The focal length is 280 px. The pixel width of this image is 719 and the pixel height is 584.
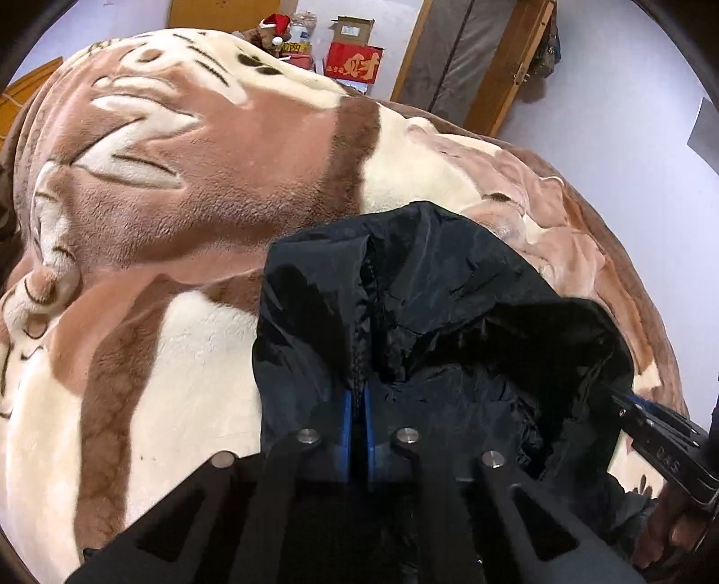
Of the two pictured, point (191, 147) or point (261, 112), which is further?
point (261, 112)

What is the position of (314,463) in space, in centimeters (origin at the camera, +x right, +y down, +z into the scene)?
(-1.2, 4.4, 6.9)

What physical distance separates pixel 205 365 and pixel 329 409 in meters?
0.127

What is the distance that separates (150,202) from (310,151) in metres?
0.162

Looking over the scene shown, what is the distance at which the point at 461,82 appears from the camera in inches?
70.57

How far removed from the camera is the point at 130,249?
19.4 centimetres

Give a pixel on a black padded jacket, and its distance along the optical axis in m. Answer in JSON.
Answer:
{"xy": [431, 314], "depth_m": 0.203}

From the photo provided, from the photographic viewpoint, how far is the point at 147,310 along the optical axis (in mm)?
177

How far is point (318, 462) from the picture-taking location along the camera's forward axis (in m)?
0.070

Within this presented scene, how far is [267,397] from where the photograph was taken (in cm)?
14.2

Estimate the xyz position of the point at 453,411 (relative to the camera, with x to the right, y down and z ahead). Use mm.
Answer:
(75, 79, 192)

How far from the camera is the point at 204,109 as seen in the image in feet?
0.620

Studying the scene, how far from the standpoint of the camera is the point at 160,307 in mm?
179

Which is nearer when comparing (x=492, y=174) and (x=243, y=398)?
(x=243, y=398)

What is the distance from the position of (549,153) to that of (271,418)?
6.989ft

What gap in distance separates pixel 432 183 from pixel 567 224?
1.403 feet

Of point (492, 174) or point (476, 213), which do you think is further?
point (492, 174)

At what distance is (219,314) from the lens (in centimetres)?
18.8
